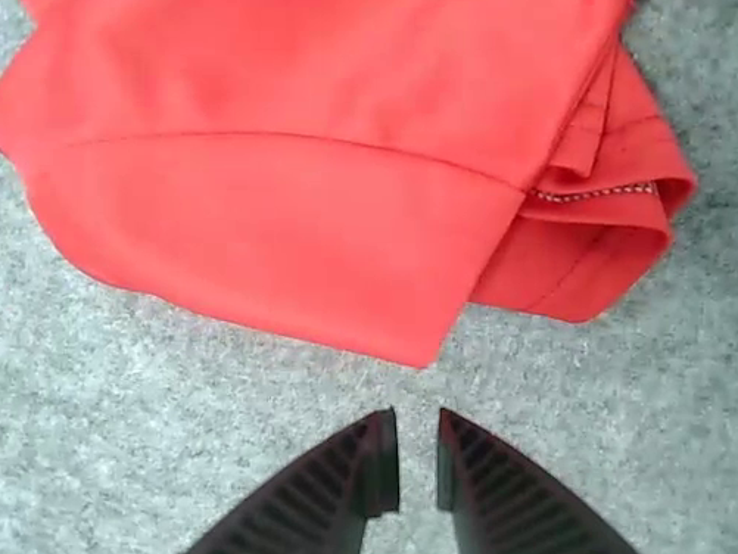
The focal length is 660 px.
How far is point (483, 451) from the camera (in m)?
0.119
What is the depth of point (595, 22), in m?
0.160
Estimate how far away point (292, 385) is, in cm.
21.2
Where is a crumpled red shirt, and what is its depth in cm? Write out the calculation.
Pixel: (336, 153)
Edges: (13, 164), (685, 164)
Apparent size = 685 − 13 = 672 px
Actual size ≈ 17.5 cm
Distance = focal length × actual size ÷ apparent size = 660 × 17.5 ÷ 672 = 17.2 cm
